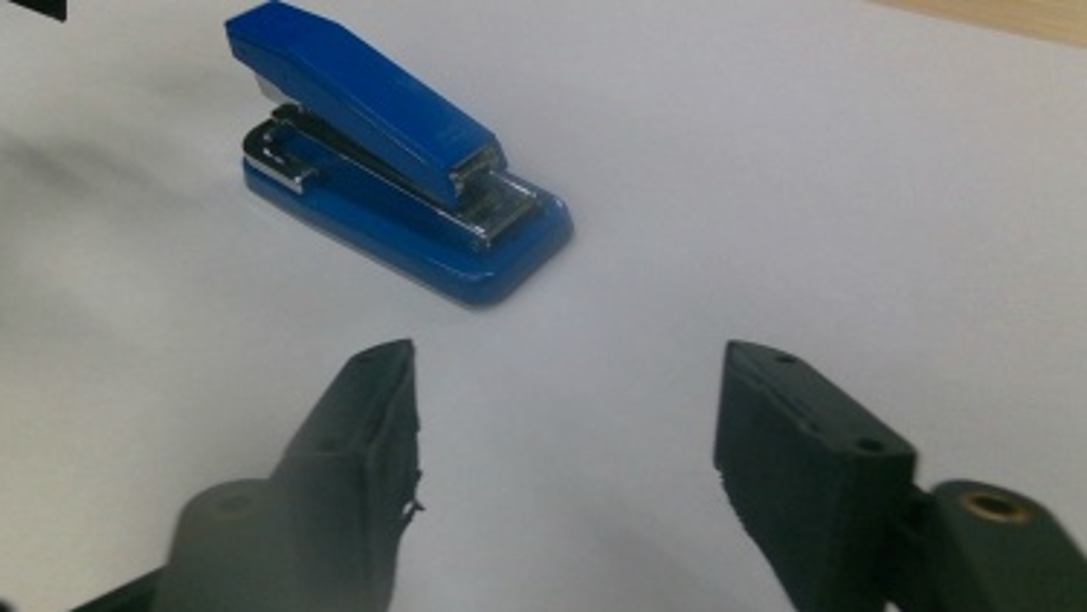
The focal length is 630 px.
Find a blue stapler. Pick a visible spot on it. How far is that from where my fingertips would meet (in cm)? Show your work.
Where the fingertips would meet: at (562, 384), depth ≈ 11.2 cm
Blue stapler: at (369, 155), depth ≈ 21.3 cm
Ahead = object depth − fingertip depth = 21.3 − 11.2 = 10.1 cm
Right of the fingertips ≈ -5.7 cm
Down from the fingertips ≈ -7.1 cm
Total distance = √(ahead² + right² + down²) = √(10.1² + (-5.7)² + (-7.1)²) = 13.6 cm
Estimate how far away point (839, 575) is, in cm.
7.0
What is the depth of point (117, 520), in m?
0.160
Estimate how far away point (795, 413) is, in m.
0.076
